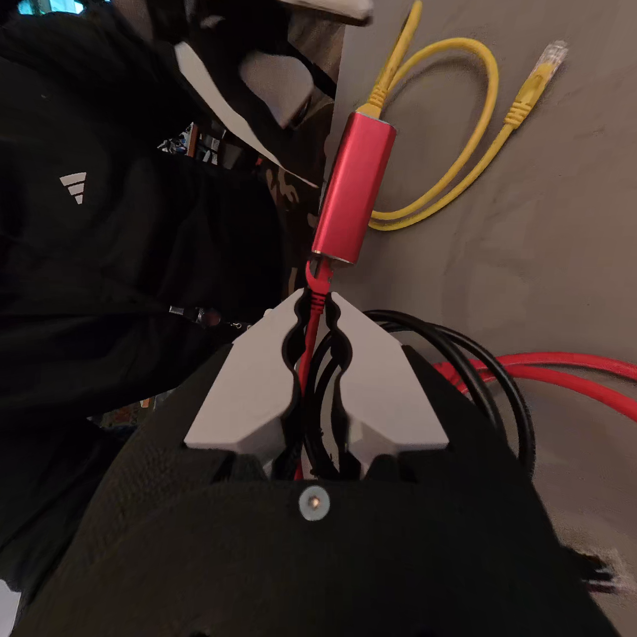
**Question:** Figure out whether pixel (572, 65) or the switch at pixel (351, 193) is nearer the camera.
**Answer:** The switch at pixel (351, 193).

**Question:** whats closer to the camera pixel (571, 342) or pixel (37, 366)
**Answer:** Pixel (571, 342).

**Question:** How far off is pixel (24, 183) from whoever took this picture?
**Answer:** Approx. 0.270 metres.

**Question:** Let me know the depth of pixel (194, 503).
**Answer:** Approx. 0.049 metres.

